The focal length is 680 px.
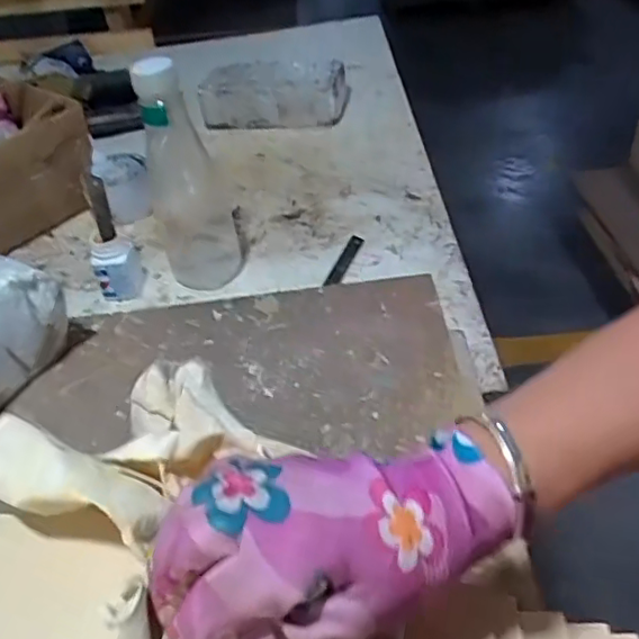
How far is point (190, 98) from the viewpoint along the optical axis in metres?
1.012

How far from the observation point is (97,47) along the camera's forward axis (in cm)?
144.6

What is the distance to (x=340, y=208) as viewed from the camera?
0.812 meters

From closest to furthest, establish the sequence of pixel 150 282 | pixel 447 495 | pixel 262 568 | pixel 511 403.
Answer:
pixel 262 568, pixel 447 495, pixel 511 403, pixel 150 282

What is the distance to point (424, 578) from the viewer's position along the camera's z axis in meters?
0.255

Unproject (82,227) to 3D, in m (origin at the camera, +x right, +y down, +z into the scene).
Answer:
(-0.294, -0.114, 0.842)

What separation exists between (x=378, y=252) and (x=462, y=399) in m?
0.234

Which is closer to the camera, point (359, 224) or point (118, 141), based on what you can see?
point (359, 224)

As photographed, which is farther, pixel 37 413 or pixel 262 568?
pixel 37 413

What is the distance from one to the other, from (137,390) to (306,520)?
0.140m

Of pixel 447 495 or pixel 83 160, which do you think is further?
pixel 83 160

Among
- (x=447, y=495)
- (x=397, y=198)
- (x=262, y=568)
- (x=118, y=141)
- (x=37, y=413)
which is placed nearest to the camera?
(x=262, y=568)

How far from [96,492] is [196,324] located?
0.388 meters

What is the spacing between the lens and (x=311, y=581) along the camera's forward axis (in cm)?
23.7

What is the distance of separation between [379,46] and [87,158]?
57.2 cm

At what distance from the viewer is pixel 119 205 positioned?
2.733 feet

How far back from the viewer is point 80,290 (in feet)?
2.428

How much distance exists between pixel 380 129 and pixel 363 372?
1.601 ft

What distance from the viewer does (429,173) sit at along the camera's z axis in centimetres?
84.2

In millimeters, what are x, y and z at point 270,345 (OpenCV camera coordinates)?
(-44, 24, 615)

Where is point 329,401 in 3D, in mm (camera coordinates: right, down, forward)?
(8, 66, 549)

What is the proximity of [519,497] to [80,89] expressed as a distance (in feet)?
3.475

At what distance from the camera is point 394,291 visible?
25.61 inches
